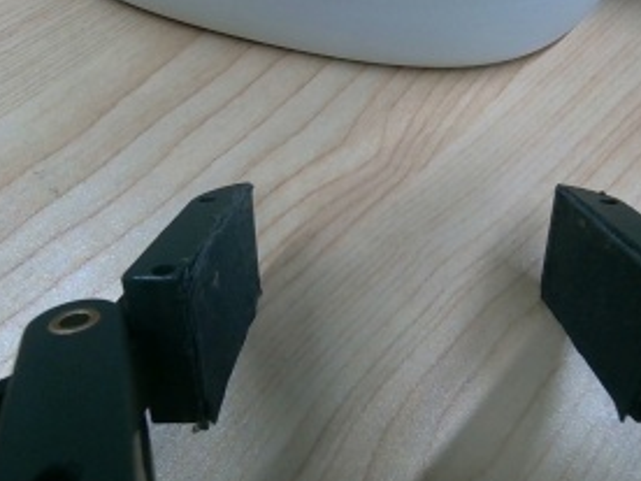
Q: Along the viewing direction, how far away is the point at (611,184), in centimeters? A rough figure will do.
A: 11 centimeters
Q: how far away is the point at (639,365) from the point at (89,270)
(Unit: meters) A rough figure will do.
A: 0.10 meters
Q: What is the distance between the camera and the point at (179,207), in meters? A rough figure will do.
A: 0.12 meters
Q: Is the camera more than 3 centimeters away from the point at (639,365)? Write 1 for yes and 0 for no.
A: 1
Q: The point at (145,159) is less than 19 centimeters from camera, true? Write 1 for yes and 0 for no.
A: 1
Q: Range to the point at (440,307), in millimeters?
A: 103 millimeters
